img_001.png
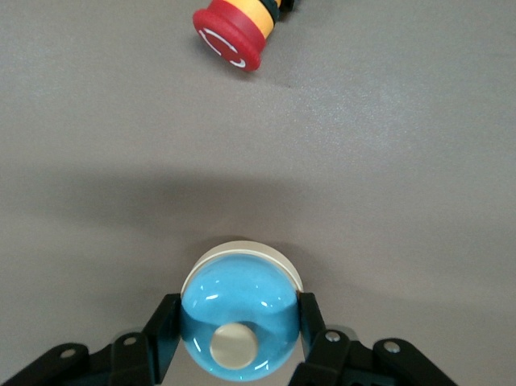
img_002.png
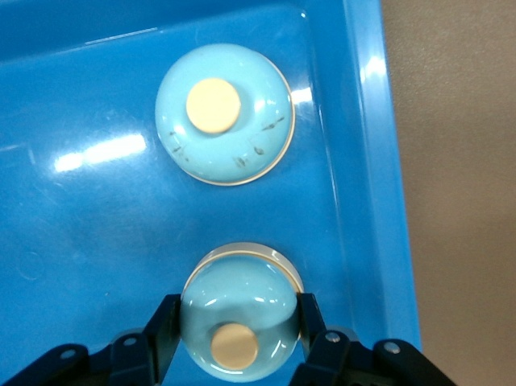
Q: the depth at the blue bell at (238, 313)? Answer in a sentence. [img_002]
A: By my estimate, the blue bell at (238, 313) is 12.6 cm from the camera.
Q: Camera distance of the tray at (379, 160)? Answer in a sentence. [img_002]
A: In camera coordinates, the tray at (379, 160) has a depth of 12.3 cm.
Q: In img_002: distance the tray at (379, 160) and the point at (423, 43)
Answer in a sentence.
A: The straight-line distance between the tray at (379, 160) and the point at (423, 43) is 7.0 cm.
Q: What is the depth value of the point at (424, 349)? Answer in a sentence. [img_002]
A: The range from the camera to the point at (424, 349) is 16.5 cm.
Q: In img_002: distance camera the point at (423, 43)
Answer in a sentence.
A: In camera coordinates, the point at (423, 43) has a depth of 14.6 cm.
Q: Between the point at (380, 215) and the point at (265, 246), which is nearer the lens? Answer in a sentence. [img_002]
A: Between the point at (265, 246) and the point at (380, 215), the one more in the foreground is the point at (380, 215).
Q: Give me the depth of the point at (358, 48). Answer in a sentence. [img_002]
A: By my estimate, the point at (358, 48) is 11.8 cm from the camera.
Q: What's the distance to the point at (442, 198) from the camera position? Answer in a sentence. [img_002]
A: The camera sees the point at (442, 198) at a depth of 15.5 cm.
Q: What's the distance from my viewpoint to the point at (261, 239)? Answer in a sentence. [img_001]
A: The distance from the camera to the point at (261, 239) is 18.6 cm.
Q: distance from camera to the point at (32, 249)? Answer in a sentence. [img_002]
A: The range from the camera to the point at (32, 249) is 17.1 cm.
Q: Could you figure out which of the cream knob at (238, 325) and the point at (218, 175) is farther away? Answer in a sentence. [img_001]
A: Comparing how far the cream knob at (238, 325) and the point at (218, 175) are from the camera, the farther is the point at (218, 175).
